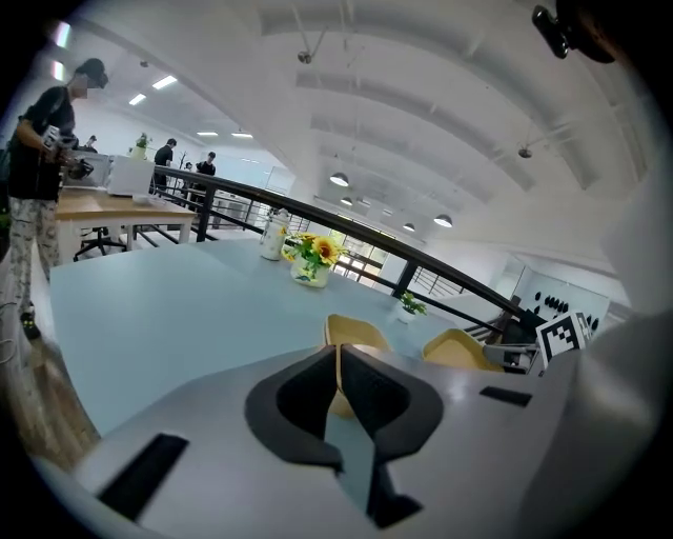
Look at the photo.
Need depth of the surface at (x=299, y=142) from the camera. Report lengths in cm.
366
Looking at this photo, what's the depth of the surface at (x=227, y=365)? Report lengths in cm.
17
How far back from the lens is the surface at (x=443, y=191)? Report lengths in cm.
401
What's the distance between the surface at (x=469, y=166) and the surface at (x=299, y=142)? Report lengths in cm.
442
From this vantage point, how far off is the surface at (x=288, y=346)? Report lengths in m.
0.25
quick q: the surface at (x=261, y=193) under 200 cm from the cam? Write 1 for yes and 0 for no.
1
